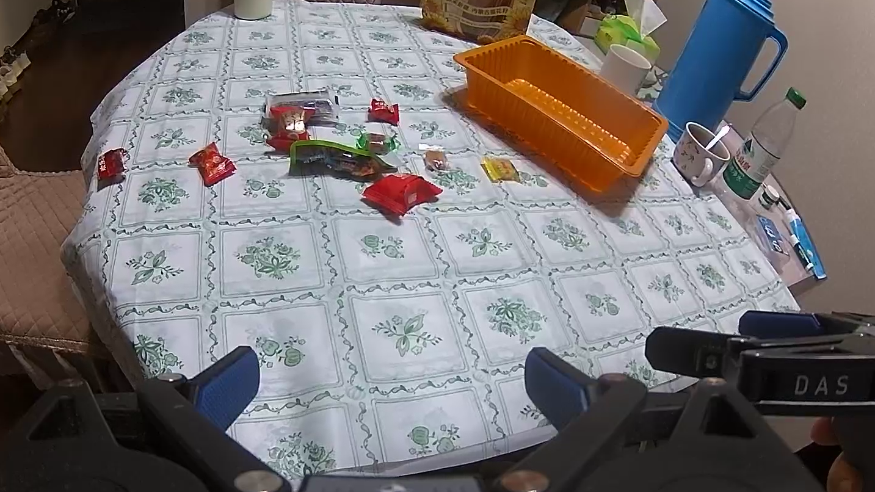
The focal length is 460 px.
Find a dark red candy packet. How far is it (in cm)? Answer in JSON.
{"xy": [395, 192], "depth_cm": 43.0}
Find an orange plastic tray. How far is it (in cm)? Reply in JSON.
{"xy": [527, 110], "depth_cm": 52.3}
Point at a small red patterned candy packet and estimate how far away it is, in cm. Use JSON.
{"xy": [212, 165], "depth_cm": 42.7}
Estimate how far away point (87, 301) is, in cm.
39.9
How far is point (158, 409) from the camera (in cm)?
7.7
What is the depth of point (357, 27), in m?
0.715
